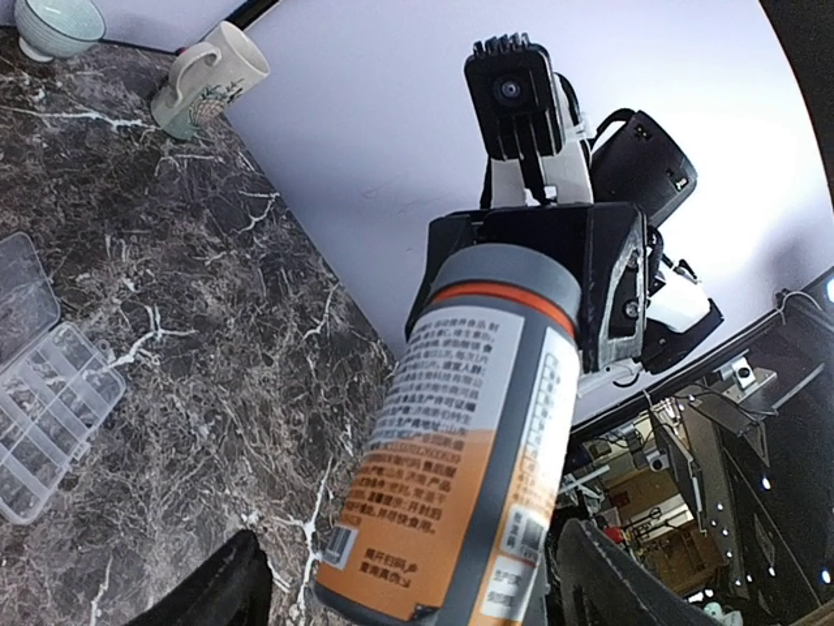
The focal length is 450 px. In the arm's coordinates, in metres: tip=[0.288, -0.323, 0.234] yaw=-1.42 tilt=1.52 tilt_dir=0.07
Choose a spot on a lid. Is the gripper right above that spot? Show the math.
Lid: at (30, 309)
Going straight down, the gripper lands at: (416, 551)
Error right in the image: about -0.135 m
Error up in the image: about 0.146 m
Image right, in the arm's axes = (cos(yaw), sin(yaw)) = (cos(-1.42), sin(-1.42)) = (0.150, -0.989)
Image up, in the arm's axes = (-sin(yaw), cos(yaw)) = (0.989, 0.150)
Move = error right * image right + error up * image up = -0.135 * (0.150, -0.989) + 0.146 * (0.989, 0.150) = (0.124, 0.155) m
New position = tip + move = (0.288, -0.323) + (0.124, 0.155) = (0.412, -0.168) m
Distance to move = sqrt(0.124^2 + 0.155^2) = 0.198 m
Lined up (within 0.02 m)? 0.198 >= 0.02, so no
